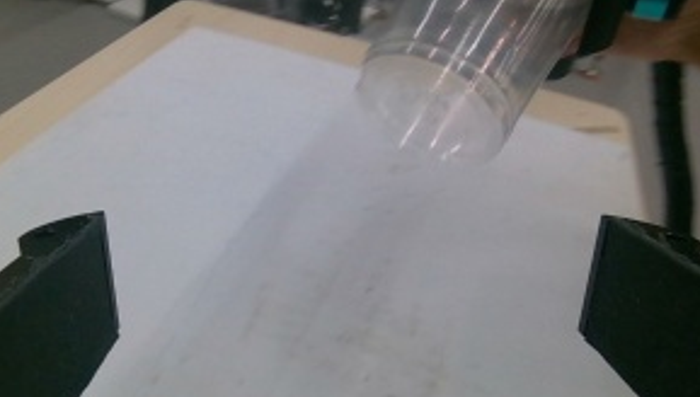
**Question:** please estimate depth for the spot at pixel 52,3
Report lengths in inches.
**Answer:** About 78.7 in.

**Question:** please estimate depth for the spot at pixel 47,54
Report lengths in inches.
**Answer:** About 67.3 in.

**Question:** please estimate depth for the spot at pixel 301,107
Report lengths in inches.
**Answer:** About 20.8 in.

**Question:** please estimate depth for the spot at pixel 153,313
Report lengths in inches.
**Answer:** About 12.5 in.

